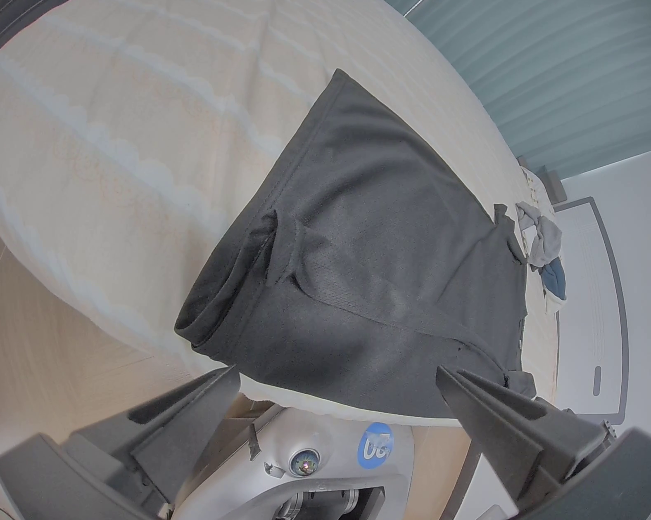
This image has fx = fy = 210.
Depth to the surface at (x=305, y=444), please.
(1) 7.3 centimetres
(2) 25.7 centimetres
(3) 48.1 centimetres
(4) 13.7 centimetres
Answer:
2
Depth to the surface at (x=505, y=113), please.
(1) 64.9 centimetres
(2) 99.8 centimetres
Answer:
2
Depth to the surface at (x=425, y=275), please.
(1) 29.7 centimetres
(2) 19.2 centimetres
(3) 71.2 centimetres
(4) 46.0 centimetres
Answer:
2
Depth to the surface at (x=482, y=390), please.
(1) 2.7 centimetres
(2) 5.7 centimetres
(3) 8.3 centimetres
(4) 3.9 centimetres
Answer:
2
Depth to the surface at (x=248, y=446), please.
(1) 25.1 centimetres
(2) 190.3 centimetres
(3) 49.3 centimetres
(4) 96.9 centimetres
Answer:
1
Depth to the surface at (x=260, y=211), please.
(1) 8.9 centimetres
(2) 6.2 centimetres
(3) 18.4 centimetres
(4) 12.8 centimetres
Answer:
4
